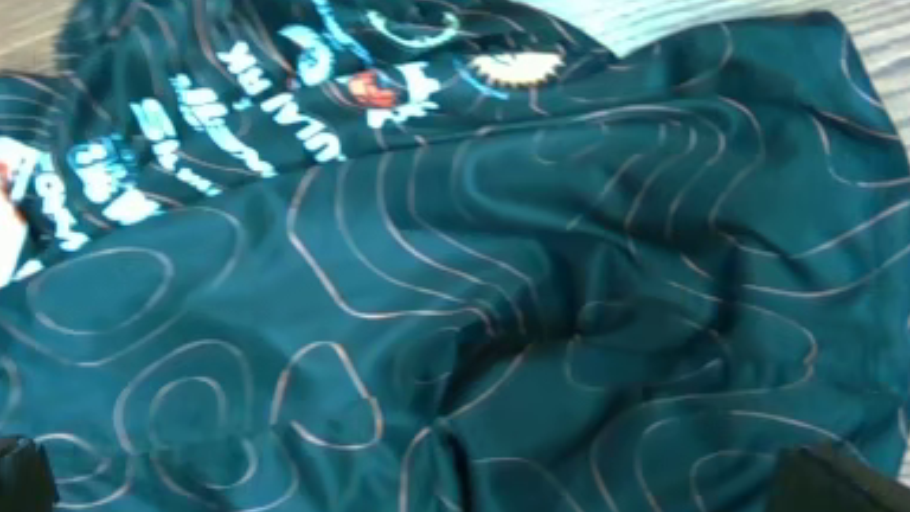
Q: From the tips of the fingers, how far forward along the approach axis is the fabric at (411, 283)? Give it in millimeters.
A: 213
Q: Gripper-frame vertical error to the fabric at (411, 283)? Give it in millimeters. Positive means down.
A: 99
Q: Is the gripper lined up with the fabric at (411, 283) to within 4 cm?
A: Nope.
